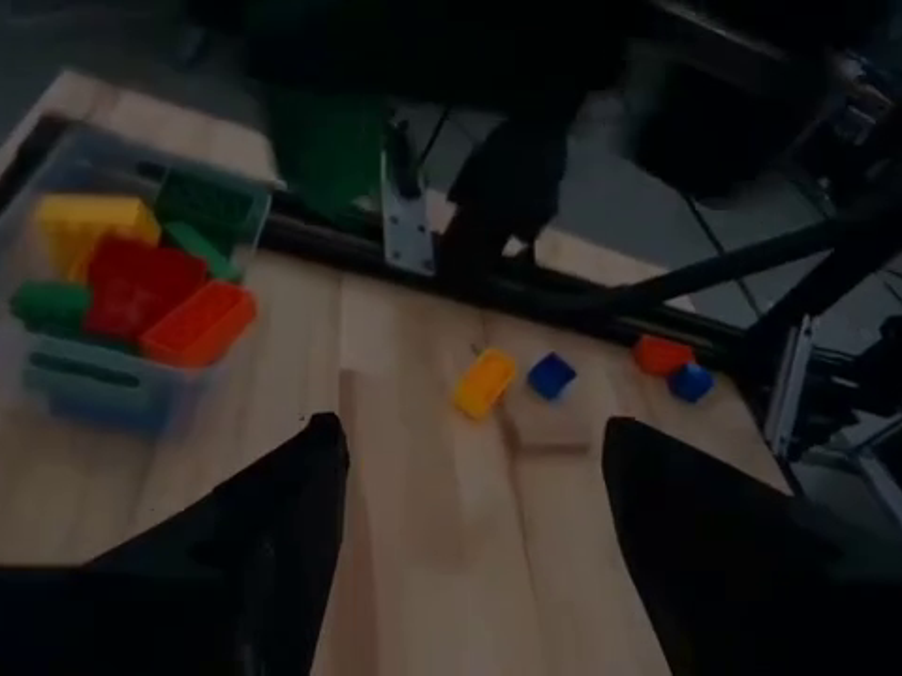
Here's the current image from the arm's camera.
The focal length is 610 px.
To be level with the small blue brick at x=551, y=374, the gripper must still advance 0.407 m.
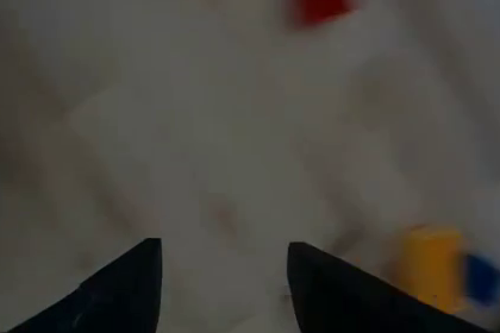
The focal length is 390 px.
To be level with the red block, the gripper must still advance 0.174 m.
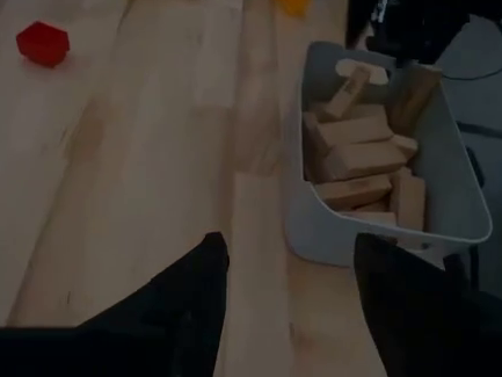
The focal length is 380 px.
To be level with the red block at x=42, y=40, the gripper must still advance 0.274 m.
